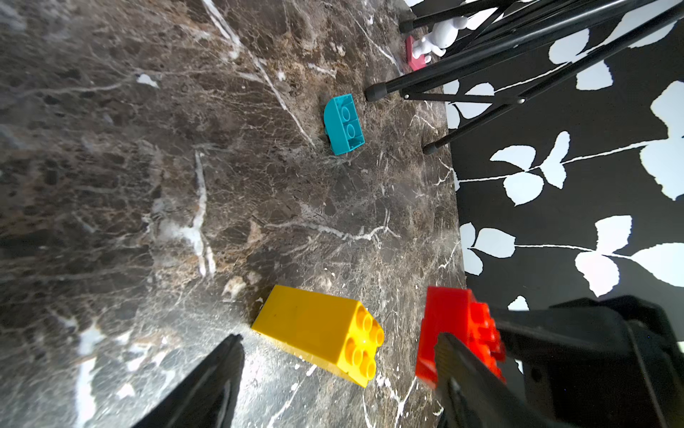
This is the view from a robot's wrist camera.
The left/right gap between the gripper fingers and the tall yellow lego brick at (321, 327) measures 0.8 centimeters to the left.
Ignoring sideways offset, the tall yellow lego brick at (321, 327) is ahead of the fingertips along the tool axis by 2.8 centimeters.
